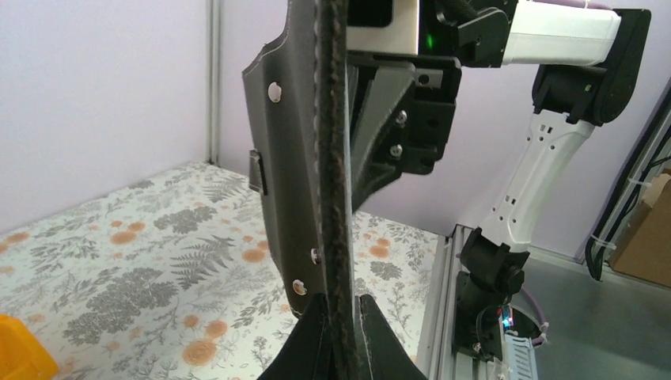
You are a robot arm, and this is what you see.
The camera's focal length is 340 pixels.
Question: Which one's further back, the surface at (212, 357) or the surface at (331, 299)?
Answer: The surface at (212, 357).

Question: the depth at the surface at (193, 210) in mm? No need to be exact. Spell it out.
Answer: Seven hundred thirty-seven millimetres.

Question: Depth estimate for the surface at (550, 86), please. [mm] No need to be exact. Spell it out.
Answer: Four hundred nineteen millimetres.

